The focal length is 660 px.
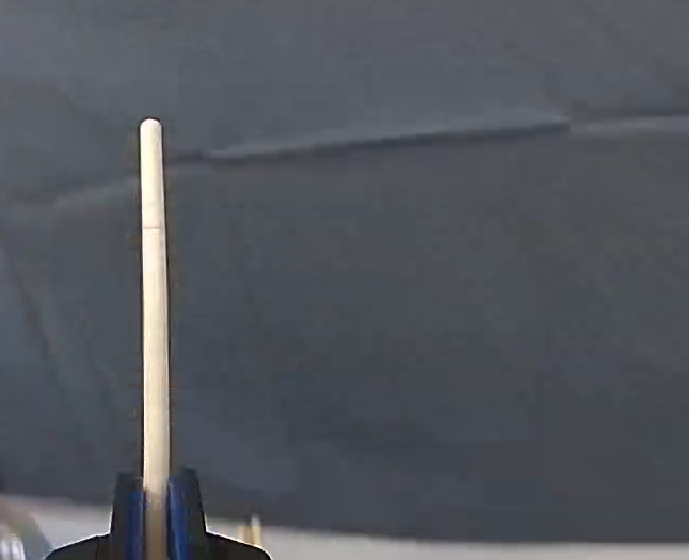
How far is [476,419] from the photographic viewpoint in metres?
0.423

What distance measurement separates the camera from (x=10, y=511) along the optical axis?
24.74 inches

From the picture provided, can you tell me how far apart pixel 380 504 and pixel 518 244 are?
228 mm

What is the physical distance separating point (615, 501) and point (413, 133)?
29.0 centimetres

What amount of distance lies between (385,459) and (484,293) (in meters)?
0.148

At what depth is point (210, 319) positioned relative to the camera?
43.8 cm

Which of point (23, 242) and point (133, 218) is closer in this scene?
point (133, 218)

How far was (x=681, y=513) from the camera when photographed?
0.418 meters

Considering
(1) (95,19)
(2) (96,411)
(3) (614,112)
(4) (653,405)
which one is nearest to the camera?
(3) (614,112)

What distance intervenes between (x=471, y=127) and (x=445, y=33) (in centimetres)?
5.1

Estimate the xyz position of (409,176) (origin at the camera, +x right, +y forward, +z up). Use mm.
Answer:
(37, 363, 57)

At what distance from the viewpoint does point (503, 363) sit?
40.1cm

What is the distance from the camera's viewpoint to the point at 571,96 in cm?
32.3

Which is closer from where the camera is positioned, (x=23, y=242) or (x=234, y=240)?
(x=234, y=240)

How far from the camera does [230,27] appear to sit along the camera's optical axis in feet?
1.136

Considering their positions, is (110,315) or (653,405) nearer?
(653,405)

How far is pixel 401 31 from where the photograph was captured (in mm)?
329

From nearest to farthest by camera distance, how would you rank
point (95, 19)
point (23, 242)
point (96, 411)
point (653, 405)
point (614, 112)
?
1. point (614, 112)
2. point (95, 19)
3. point (653, 405)
4. point (23, 242)
5. point (96, 411)

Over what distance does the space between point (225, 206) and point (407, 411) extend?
17.9 cm

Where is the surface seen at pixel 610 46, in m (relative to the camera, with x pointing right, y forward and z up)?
(0.145, 0.306, 0.118)

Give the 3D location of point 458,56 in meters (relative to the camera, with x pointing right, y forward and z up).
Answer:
(0.065, 0.328, 0.115)

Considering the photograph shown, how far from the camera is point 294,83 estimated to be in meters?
0.353

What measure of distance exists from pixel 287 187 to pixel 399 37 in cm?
11.1
